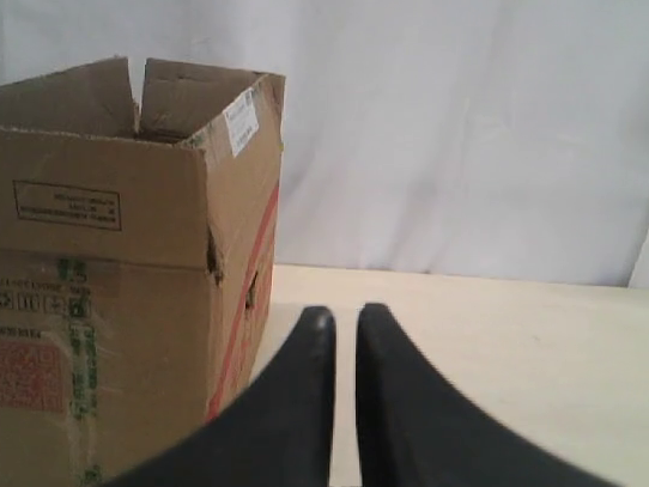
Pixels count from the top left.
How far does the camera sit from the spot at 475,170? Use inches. 25
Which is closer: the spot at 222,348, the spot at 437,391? spot at 437,391
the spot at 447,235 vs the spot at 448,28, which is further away spot at 447,235
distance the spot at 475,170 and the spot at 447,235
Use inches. 3
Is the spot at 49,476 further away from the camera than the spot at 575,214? no
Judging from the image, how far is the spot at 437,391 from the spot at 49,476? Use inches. 13
